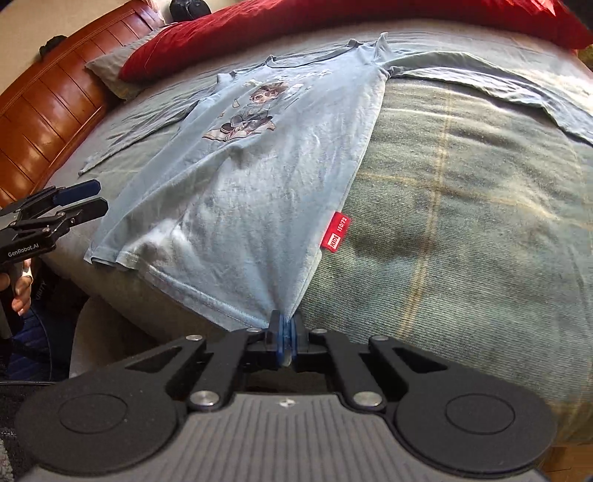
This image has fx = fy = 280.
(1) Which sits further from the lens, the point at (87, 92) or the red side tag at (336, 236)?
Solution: The point at (87, 92), by depth.
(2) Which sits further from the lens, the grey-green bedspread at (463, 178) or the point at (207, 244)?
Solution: The point at (207, 244), by depth.
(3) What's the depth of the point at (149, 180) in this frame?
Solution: Roughly 34.9 centimeters.
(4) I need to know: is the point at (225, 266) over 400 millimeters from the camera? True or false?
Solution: false
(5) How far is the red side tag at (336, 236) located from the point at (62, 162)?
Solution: About 139.5 centimeters.
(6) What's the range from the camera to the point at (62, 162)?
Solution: About 93.2 centimeters.
